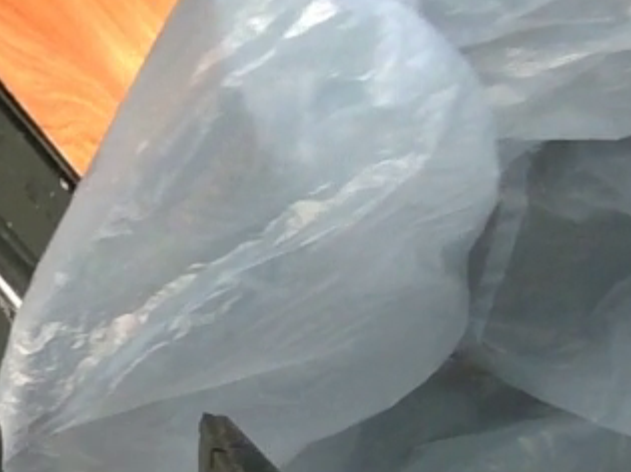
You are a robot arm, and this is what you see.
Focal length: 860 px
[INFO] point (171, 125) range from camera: 126 millimeters
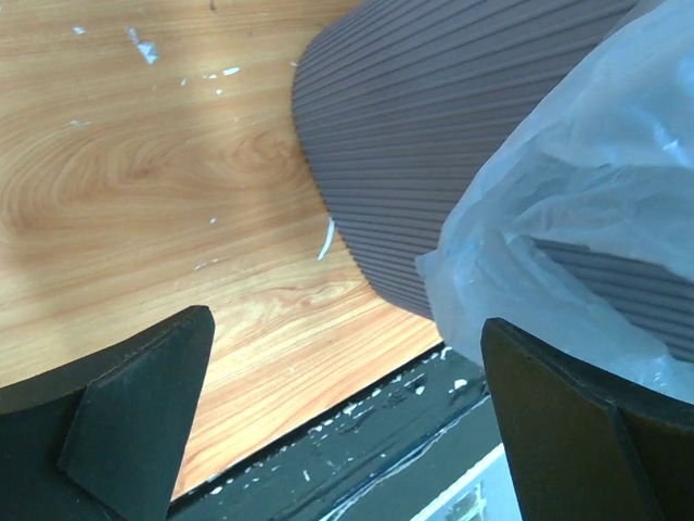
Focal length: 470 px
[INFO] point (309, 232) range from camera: 284 millimeters
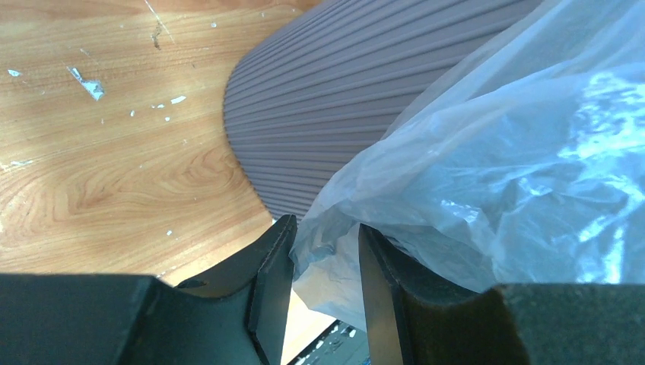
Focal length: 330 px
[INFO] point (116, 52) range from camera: 170 millimeters
